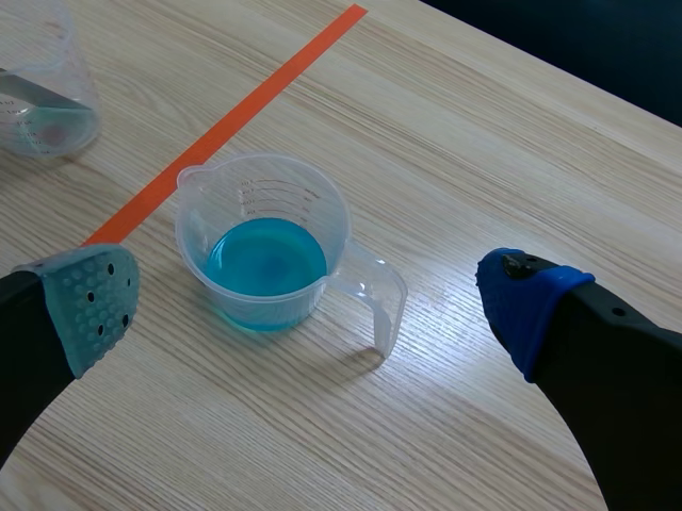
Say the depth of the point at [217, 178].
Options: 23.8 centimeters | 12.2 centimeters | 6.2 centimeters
23.8 centimeters
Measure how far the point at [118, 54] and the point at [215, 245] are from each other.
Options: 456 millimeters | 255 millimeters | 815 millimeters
255 millimeters
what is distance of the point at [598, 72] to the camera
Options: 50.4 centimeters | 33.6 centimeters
50.4 centimeters
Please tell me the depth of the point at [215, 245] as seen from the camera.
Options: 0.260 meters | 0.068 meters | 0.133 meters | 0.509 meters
0.260 meters
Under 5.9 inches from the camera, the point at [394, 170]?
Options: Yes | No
No
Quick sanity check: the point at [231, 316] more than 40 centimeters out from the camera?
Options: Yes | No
No
